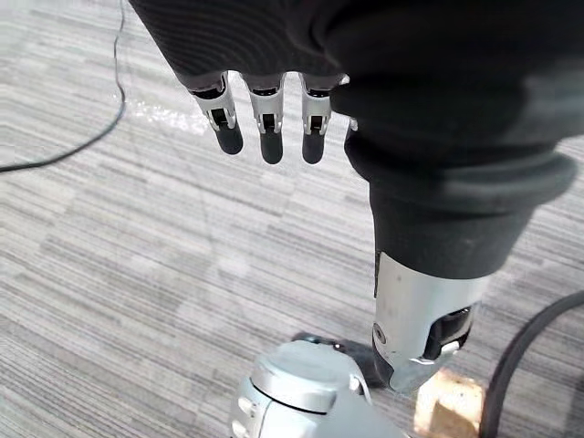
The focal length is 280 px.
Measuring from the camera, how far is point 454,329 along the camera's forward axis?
9.8 centimetres

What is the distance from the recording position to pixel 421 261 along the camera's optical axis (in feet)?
0.27

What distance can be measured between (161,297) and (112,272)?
0.13 metres

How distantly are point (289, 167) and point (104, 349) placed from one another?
1.740 feet

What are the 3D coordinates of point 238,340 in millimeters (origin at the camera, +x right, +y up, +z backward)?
(-117, -212, -520)

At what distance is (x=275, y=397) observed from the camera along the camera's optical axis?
234 millimetres

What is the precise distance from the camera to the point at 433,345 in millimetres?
106

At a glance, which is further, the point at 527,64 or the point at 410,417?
the point at 410,417

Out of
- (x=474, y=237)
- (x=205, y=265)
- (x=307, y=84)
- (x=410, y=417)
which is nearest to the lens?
(x=474, y=237)

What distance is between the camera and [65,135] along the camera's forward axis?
733 mm

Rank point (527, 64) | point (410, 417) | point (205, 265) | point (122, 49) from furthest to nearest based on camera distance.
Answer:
point (122, 49), point (205, 265), point (410, 417), point (527, 64)

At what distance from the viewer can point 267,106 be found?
0.501 feet

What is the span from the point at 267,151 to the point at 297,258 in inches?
16.09

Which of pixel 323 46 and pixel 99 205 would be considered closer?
pixel 323 46

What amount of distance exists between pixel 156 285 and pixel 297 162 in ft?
1.36

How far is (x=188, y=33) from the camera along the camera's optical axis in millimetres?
77

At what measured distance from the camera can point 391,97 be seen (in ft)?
0.20

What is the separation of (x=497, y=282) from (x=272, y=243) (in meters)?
0.46

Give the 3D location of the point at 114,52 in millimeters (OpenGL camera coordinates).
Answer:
(-584, 549, -860)

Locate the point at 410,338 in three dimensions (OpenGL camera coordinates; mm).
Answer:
(42, -43, -107)

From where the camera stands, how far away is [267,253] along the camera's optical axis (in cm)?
58.8

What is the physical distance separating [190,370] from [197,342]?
46 millimetres
